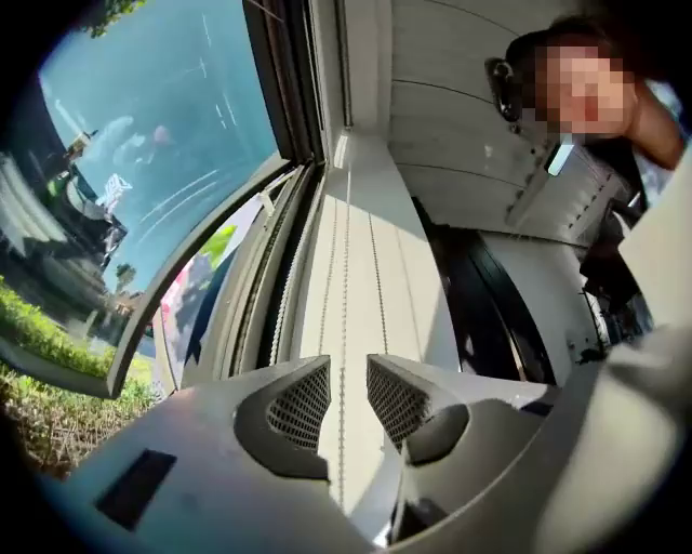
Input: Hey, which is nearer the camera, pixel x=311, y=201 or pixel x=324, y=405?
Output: pixel x=324, y=405
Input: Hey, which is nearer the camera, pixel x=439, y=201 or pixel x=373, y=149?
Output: pixel x=373, y=149
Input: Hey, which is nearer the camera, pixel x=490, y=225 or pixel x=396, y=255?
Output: pixel x=396, y=255
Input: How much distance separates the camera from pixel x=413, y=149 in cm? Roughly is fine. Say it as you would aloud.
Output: one hundred fifteen centimetres
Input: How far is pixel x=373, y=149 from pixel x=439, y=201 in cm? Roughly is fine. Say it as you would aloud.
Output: one hundred twenty-seven centimetres
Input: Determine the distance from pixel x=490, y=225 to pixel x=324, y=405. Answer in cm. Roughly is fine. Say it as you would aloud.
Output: two hundred forty-eight centimetres
